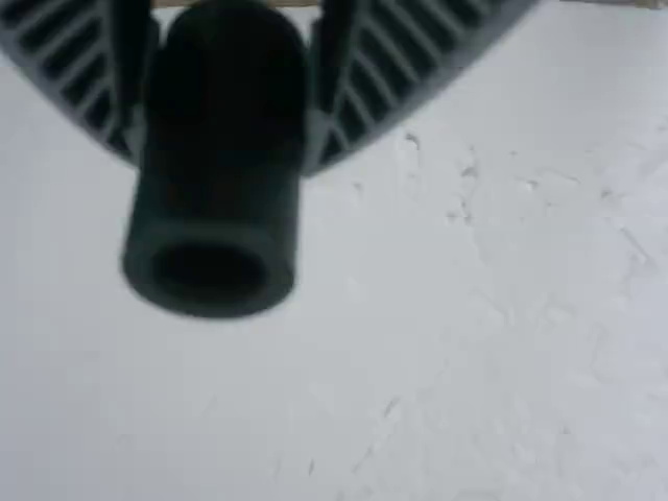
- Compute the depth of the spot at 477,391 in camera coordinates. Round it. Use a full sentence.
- The z-distance from the camera to the spot at 477,391 is 28 centimetres.
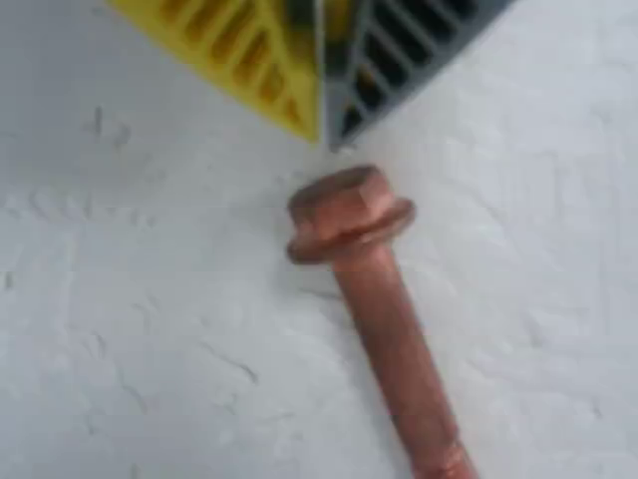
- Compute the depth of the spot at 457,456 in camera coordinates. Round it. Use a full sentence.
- The z-distance from the camera to the spot at 457,456 is 14 centimetres.
